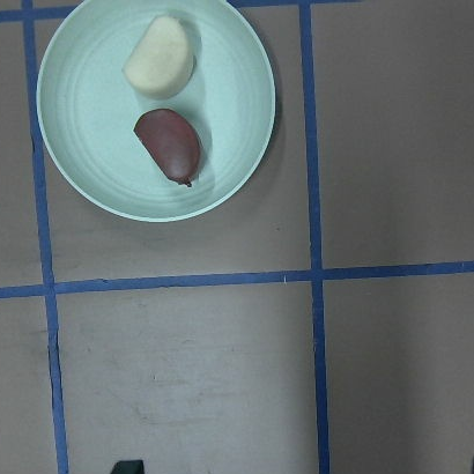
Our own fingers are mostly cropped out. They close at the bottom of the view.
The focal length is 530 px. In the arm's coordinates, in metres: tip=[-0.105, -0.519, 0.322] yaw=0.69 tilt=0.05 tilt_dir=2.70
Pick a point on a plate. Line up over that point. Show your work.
Plate: pixel (89, 109)
Going straight down, the gripper lands at: (284, 319)
Error right in the picture ≈ -0.169 m
Error up in the picture ≈ 0.188 m
Picture right, in the arm's axes = (cos(yaw), sin(yaw)) = (cos(0.69), sin(0.69)) = (0.771, 0.637)
Picture up, in the arm's axes = (-sin(yaw), cos(yaw)) = (-0.637, 0.771)
Move = error right * picture right + error up * picture up = -0.169 * (0.771, 0.637) + 0.188 * (-0.637, 0.771) = (-0.250, 0.037) m
Goal = tip + move = (-0.105, -0.519) + (-0.250, 0.037) = (-0.355, -0.482) m
Distance to move = sqrt((-0.250)^2 + 0.037^2) = 0.253 m
Lined up before moving (within 0.02 m)? 0.253 >= 0.02, so no
